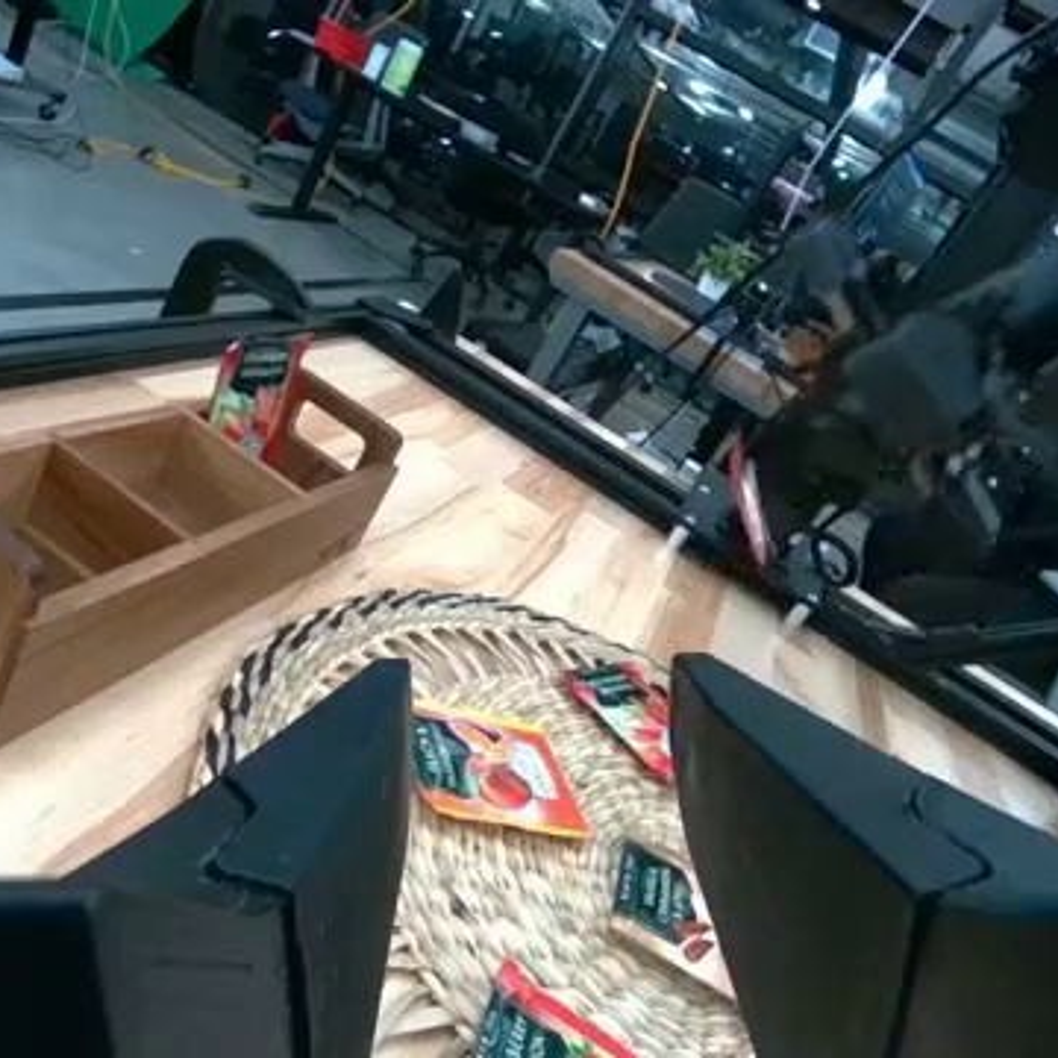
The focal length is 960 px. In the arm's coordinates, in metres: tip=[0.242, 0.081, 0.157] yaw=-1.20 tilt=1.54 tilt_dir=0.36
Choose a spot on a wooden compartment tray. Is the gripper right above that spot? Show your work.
Wooden compartment tray: at (22, 562)
Going straight down, the gripper lands: below the picture
Offset right in the picture ≈ -0.093 m
Offset up in the picture ≈ 0.138 m
Picture right, in the arm's axes = (cos(yaw), sin(yaw)) = (cos(-1.20), sin(-1.20)) = (0.362, -0.932)
Picture up, in the arm's axes = (-sin(yaw), cos(yaw)) = (0.932, 0.362)
Move = offset right × picture right + offset up × picture up = -0.093 × (0.362, -0.932) + 0.138 × (0.932, 0.362) = (0.095, 0.137) m
Goal = tip + move = (0.242, 0.081) + (0.095, 0.137) = (0.337, 0.218) m
Distance to move = √(0.095² + 0.137²) = 0.167 m
Lined up (within 0.02 m)? 0.167 ≥ 0.02, so no
